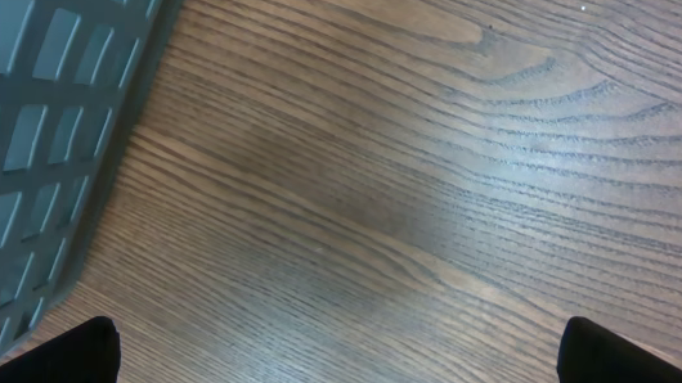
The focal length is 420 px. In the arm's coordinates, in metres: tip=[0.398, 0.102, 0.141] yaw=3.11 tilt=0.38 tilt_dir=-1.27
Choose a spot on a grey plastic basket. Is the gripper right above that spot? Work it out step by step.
Grey plastic basket: pixel (43, 31)
Going straight down, the gripper lands at: (364, 226)
Offset right in the image: about -0.106 m
Offset up in the image: about 0.084 m
Image right, in the arm's axes = (cos(yaw), sin(yaw)) = (cos(3.11), sin(3.11)) = (-1.000, 0.032)
Image up, in the arm's axes = (-sin(yaw), cos(yaw)) = (-0.032, -1.000)
Move = offset right * image right + offset up * image up = -0.106 * (-1.000, 0.032) + 0.084 * (-0.032, -1.000) = (0.103, -0.087) m
Target = tip + move = (0.398, 0.102) + (0.103, -0.087) = (0.501, 0.015) m
Distance to move = sqrt(0.103^2 + (-0.087)^2) = 0.135 m
Lined up (within 0.02 m)? 0.135 >= 0.02, so no
